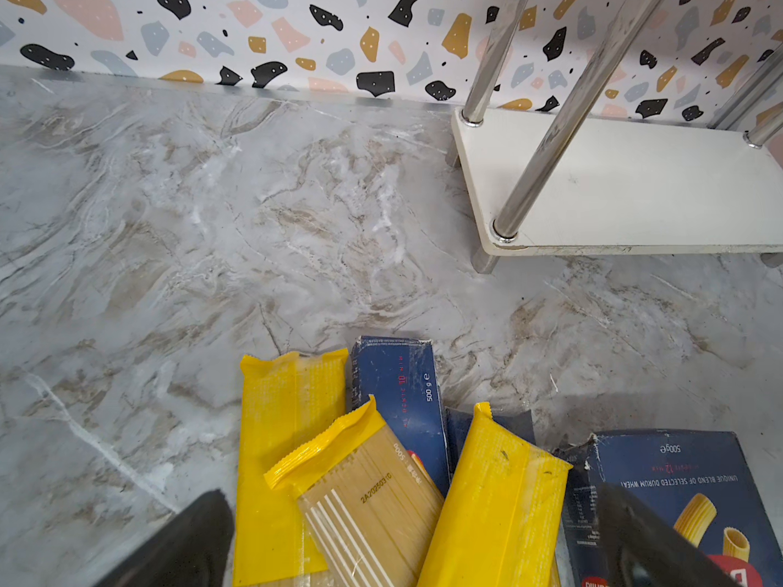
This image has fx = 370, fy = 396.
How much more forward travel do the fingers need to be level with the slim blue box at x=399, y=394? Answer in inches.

~7.2 in

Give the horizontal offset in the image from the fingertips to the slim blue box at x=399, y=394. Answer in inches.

left by 0.5 in

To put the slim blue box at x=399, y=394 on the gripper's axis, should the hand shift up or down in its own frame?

down

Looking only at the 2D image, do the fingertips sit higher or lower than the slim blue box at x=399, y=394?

lower

